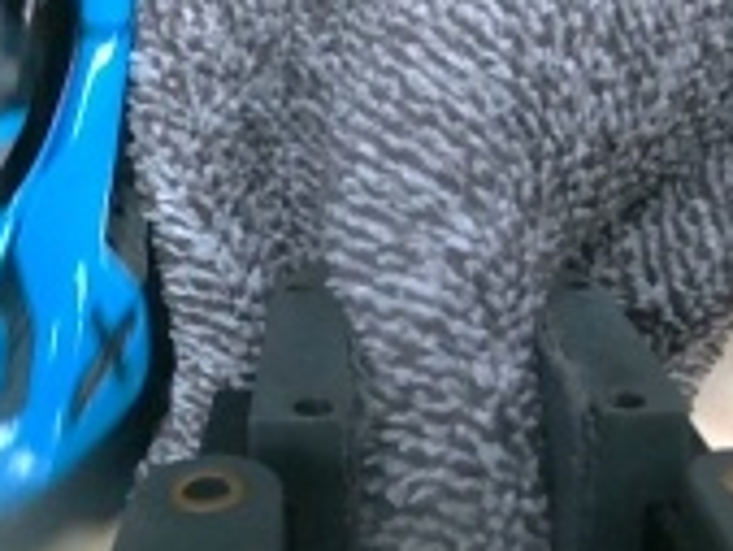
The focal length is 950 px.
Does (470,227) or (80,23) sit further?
(80,23)

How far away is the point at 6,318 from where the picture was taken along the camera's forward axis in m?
0.11

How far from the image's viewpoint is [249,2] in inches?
3.83

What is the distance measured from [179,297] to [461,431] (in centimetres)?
3.4

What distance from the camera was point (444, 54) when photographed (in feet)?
0.29

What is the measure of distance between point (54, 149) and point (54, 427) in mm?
33

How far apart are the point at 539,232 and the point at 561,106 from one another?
12 mm

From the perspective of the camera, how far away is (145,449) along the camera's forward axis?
101 millimetres

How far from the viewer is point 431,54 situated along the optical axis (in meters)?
0.09

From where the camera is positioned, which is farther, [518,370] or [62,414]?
[62,414]

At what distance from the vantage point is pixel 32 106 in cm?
11.3

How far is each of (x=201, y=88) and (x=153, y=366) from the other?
2.9 centimetres

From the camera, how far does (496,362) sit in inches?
3.19

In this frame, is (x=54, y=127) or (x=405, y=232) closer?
(x=405, y=232)

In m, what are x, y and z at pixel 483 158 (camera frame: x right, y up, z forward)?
(0.010, 0.011, 0.085)

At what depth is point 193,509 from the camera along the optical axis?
0.212 ft

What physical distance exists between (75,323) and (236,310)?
24mm

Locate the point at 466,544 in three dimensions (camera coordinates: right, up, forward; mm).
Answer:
(8, -22, 77)

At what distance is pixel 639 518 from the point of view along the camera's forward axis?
7.2cm

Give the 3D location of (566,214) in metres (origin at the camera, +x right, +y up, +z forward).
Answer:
(0.018, 0.006, 0.087)
